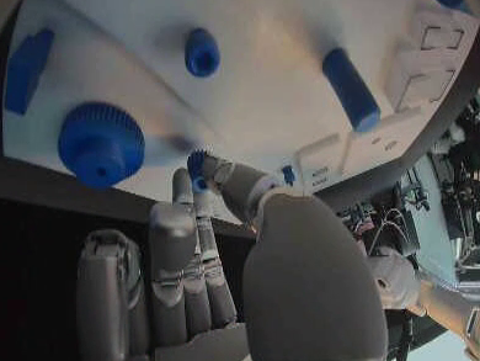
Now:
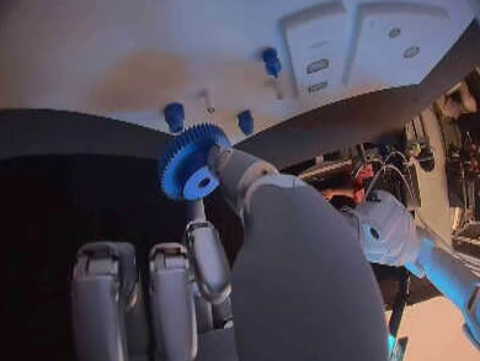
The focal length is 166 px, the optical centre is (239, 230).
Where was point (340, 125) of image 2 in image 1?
[338, 196]
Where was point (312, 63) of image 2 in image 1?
[316, 171]
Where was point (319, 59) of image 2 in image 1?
[321, 168]
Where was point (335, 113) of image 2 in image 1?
[333, 191]
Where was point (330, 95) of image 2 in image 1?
[329, 183]
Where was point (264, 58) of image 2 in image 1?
[283, 171]
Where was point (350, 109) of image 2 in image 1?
[345, 185]
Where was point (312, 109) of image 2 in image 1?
[315, 192]
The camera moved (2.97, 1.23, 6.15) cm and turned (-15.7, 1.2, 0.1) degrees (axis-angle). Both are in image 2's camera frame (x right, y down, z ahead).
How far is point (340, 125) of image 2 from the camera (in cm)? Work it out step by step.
Match in image 1: (338, 196)
Lens distortion: too large to triangulate
Depth: about 30.7 cm
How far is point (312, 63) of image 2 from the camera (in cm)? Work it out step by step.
Match in image 1: (316, 171)
Lens distortion: too large to triangulate
Depth: about 12.2 cm
